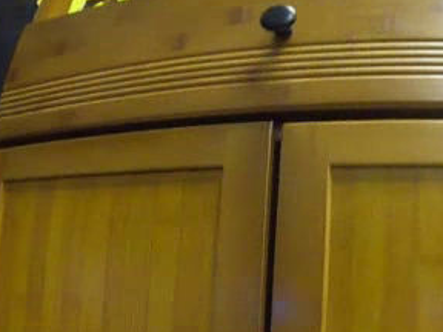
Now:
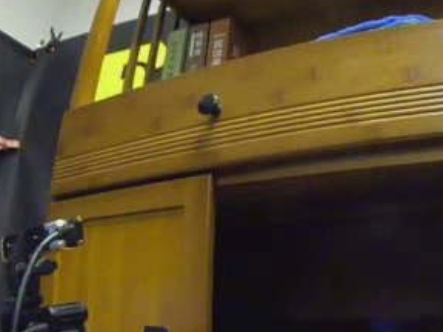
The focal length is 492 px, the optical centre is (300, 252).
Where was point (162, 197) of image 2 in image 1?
[183, 150]
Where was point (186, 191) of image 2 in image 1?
[229, 143]
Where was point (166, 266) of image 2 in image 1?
[188, 260]
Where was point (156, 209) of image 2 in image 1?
[171, 168]
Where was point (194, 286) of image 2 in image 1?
[239, 296]
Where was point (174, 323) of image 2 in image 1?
out of view
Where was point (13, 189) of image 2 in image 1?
out of view
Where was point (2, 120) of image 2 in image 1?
out of view
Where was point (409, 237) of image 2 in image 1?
out of view
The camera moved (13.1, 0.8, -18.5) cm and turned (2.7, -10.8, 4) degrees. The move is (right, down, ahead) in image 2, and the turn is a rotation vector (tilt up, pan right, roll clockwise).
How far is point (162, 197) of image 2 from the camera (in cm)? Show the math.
Match in image 1: (183, 150)
Lens distortion: too large to triangulate
Depth: about 53.3 cm
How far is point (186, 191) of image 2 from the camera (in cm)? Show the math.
Match in image 1: (229, 143)
Lens distortion: too large to triangulate
Depth: about 52.1 cm
